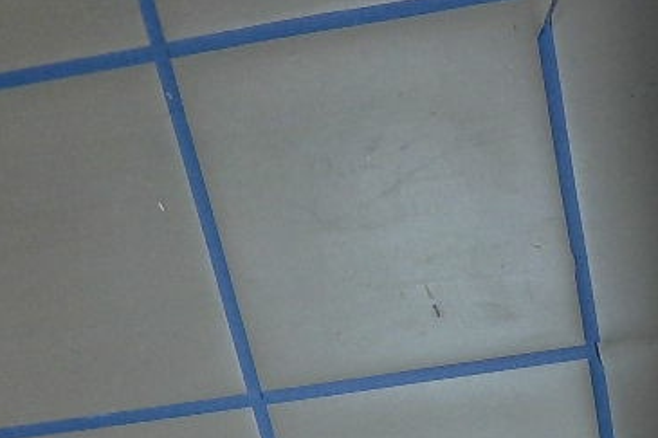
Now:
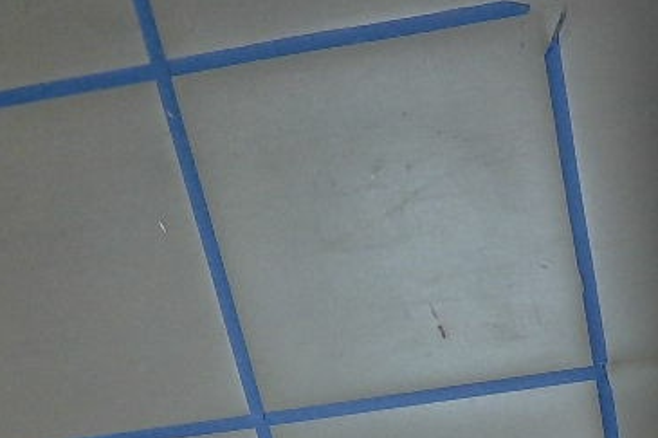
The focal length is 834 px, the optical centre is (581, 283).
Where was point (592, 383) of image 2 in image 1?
[584, 361]
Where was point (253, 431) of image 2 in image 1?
[250, 410]
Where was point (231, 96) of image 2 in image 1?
[230, 78]
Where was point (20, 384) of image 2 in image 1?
[20, 364]
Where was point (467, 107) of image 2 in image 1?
[462, 88]
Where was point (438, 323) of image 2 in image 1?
[433, 302]
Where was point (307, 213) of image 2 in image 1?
[304, 194]
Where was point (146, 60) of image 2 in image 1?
[146, 42]
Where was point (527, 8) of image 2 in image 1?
out of view
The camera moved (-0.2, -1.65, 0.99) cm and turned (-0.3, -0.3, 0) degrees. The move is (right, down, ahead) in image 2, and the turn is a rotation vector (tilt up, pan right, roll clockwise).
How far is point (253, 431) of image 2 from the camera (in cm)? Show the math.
Same point in image 1: (250, 410)
Lens distortion: small
Corrected for the turn = (250, 410) rotated by (0.3, 0.3, 0) degrees = (255, 405)
Disparity in y = 405 - 431 = -26 px
Pixels from centre = 405 - 283 = 122 px
Depth = (focal length · move down - pixels from centre · move ahead) / disparity = (834 · (-1.65) - 122 · 0.99) / (-26) = (-1376.1 - 120.78) / (-26) = -1496.88 / (-26) = 57.6 cm
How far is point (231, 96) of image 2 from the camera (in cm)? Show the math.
Same point in image 1: (230, 78)
Lens distortion: small
Corrected for the turn = (230, 78) rotated by (0.3, 0.3, 0) degrees = (235, 74)
Disparity in y = 74 - 96 = -22 px
Pixels from centre = 74 - 283 = -209 px
Depth = (focal length · move down - pixels from centre · move ahead) / disparity = (834 · (-1.65) - (-209) · 0.99) / (-22) = (-1376.1 - (-206.91)) / (-22) = -1169.19 / (-22) = 53.1 cm
